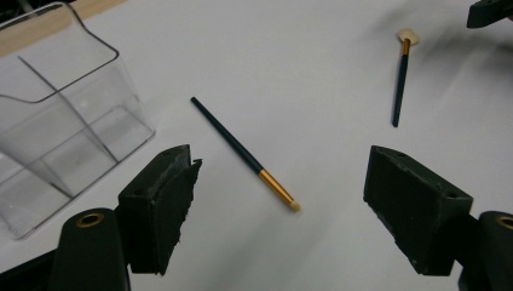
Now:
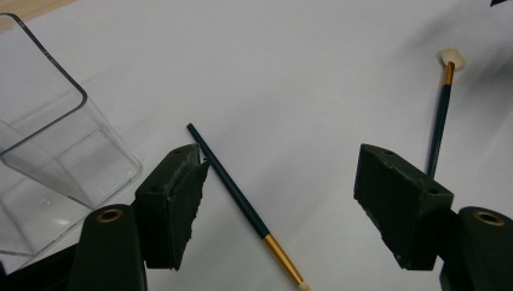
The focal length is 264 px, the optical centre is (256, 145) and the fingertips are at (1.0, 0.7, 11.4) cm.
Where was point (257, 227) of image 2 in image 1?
[252, 165]
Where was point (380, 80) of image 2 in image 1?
[348, 56]
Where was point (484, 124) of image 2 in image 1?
[436, 85]
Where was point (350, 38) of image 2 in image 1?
[322, 27]
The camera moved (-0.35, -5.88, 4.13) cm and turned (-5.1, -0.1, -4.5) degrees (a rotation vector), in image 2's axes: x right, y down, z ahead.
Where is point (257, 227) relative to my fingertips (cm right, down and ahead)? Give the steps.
Match in image 1: (252, 165)
Lens distortion: small
With the camera's turn undone = (252, 165) rotated by (5.1, 0.1, 4.5) degrees = (252, 141)
Shift in y = 141 − 227 = -86 px
Pixels from centre = 141 − 145 = -4 px
Depth = (focal length × move down − pixels from centre × move ahead) ÷ shift = (264 × (-5.88) − (-4) × 4.13) ÷ (-86) = (-1552.32 − (-16.52)) ÷ (-86) = -1535.8 ÷ (-86) = 17.9 cm
Right of the camera = (x − centre x) × depth ÷ focal length = (257 − 256) × 17.9 ÷ 264 = 0.1 cm
Down from the camera = (y − centre y) × depth ÷ focal length = (227 − 145) × 17.9 ÷ 264 = 5.6 cm
Offset = (right, down, depth) − fingertips = (0.1, 5.6, 17.9) − (1.0, 0.7, 11.4) = (-0.9, 4.9, 6.5) cm
Between the fingers? no
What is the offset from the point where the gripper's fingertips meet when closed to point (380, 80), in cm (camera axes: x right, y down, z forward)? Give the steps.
Match in image 1: (348, 56)
Lens distortion: small
With the camera's turn undone = (348, 56) rotated by (5.1, 0.1, 4.5) degrees = (360, 37)
Shift in y = 37 − 80 = -43 px
Pixels from centre = 37 − 145 = -108 px
Depth = (focal length × move down − pixels from centre × move ahead) ÷ shift = (264 × (-5.88) − (-108) × 4.13) ÷ (-43) = (-1552.32 − (-446.04)) ÷ (-43) = -1106.28 ÷ (-43) = 25.7 cm
Right of the camera = (x − centre x) × depth ÷ focal length = (380 − 256) × 25.7 ÷ 264 = 12.1 cm
Down from the camera = (y − centre y) × depth ÷ focal length = (80 − 145) × 25.7 ÷ 264 = -6.3 cm
Offset = (right, down, depth) − fingertips = (12.1, -6.3, 25.7) − (1.0, 0.7, 11.4) = (11.1, -7.0, 14.3) cm
Between the fingers? no
